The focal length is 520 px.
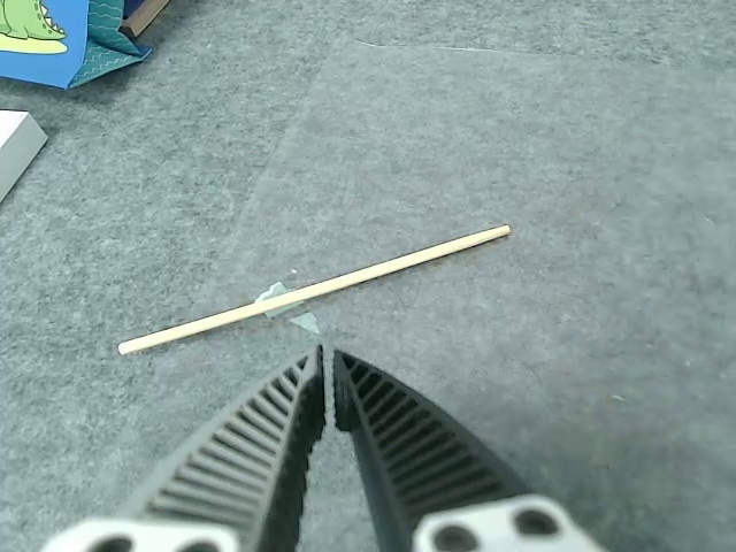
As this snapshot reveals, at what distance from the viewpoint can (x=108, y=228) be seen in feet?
0.937

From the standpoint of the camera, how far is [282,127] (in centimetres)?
31.7

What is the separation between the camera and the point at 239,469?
0.296ft

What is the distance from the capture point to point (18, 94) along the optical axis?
1.197 ft

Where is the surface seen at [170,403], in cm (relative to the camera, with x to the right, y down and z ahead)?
(-8.4, 5.5, 22.5)

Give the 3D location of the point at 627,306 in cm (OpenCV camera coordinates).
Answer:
(11.4, 1.3, 22.8)

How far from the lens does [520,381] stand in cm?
21.4

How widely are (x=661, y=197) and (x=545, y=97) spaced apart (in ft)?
0.303

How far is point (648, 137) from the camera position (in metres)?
0.282

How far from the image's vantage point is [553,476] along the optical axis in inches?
7.60

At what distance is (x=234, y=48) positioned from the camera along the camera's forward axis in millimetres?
368

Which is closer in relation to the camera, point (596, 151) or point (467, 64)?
point (596, 151)

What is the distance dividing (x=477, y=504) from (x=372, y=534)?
0.125 m

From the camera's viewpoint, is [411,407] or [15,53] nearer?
[411,407]

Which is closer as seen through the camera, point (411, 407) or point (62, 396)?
point (411, 407)

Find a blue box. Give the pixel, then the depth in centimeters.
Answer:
(69,39), 32.8 centimeters

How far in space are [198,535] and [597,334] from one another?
193 millimetres

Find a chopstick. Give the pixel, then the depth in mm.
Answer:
(316, 289), 248 mm

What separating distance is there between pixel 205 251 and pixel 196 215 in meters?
0.027
